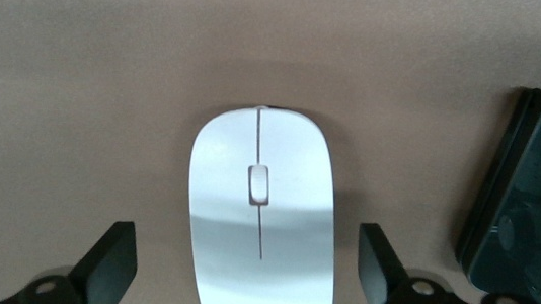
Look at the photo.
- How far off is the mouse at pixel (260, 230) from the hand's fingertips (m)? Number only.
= 0.019
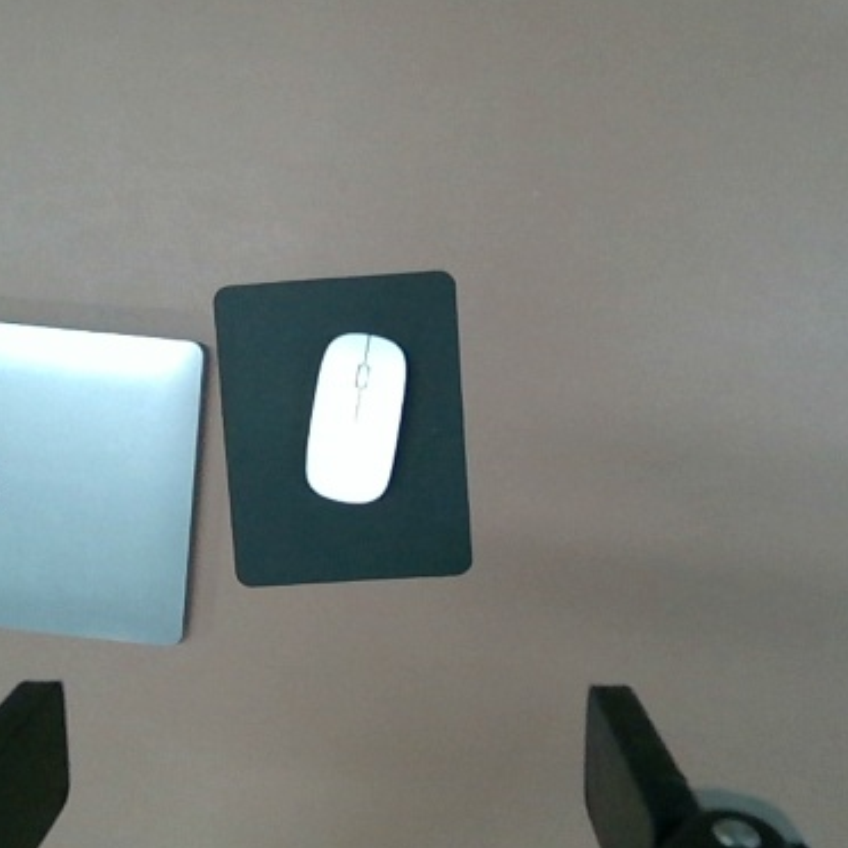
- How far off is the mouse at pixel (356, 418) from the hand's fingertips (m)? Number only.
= 0.427
